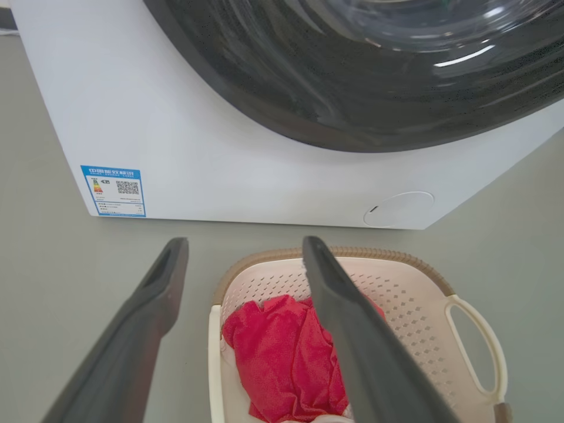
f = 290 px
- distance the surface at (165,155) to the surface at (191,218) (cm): 13.5
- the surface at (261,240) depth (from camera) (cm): 48.7
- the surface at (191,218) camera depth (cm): 43.3
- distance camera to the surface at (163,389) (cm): 32.1
